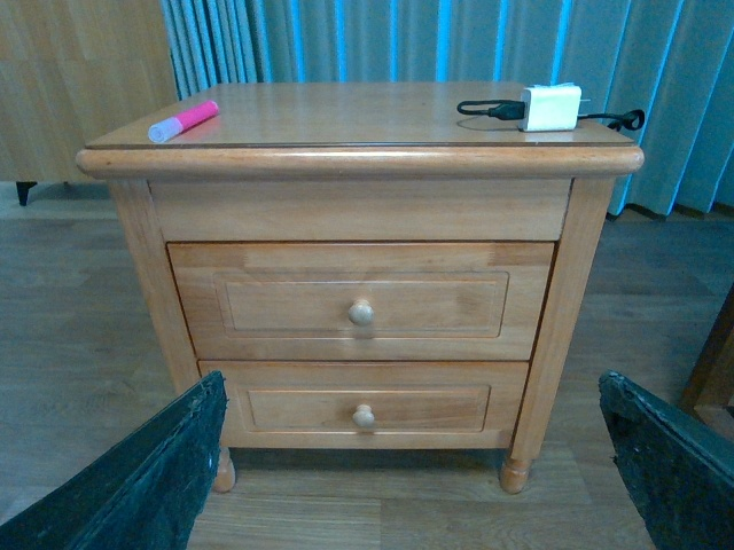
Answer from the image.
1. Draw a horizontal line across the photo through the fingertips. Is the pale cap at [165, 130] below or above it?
above
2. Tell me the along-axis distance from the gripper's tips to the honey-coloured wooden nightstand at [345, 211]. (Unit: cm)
31 centimetres
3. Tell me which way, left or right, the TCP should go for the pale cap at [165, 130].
left
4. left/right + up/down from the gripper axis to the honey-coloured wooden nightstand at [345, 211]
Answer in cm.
left 3 centimetres / down 8 centimetres
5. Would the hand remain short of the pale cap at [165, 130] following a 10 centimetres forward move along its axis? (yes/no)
yes
